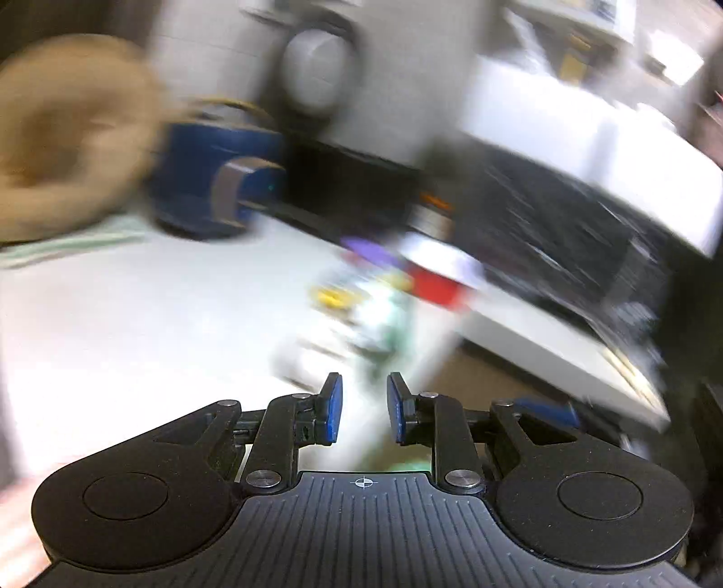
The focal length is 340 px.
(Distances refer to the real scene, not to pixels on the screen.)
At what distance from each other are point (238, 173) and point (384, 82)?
1.876 feet

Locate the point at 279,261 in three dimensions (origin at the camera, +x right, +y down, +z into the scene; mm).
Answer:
(-127, -59, 505)

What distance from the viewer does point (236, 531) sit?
4.6 cm

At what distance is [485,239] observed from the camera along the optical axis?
2.110ft

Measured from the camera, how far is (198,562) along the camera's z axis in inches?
1.47

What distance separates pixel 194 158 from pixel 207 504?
48.3cm

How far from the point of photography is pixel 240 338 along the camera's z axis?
32.4 centimetres

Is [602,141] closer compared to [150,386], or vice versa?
[150,386]

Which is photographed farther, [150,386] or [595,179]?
[595,179]

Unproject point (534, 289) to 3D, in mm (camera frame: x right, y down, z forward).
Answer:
(340, -21, 611)

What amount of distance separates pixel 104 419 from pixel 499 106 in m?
0.712

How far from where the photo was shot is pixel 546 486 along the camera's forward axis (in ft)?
0.173

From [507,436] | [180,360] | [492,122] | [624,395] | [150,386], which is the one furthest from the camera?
[492,122]

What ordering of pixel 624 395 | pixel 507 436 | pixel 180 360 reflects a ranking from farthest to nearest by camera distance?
pixel 624 395 > pixel 180 360 > pixel 507 436

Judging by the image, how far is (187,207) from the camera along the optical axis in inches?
17.54

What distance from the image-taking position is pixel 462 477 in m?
0.060

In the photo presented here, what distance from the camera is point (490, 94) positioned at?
1.698 feet

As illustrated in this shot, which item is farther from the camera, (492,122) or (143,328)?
(492,122)

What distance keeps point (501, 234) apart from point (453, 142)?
0.375 m

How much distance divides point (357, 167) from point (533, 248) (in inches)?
14.35

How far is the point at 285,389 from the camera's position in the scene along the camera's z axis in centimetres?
28.2

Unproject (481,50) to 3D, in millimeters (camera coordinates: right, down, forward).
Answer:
(351, -737, 757)

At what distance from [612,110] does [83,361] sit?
800mm
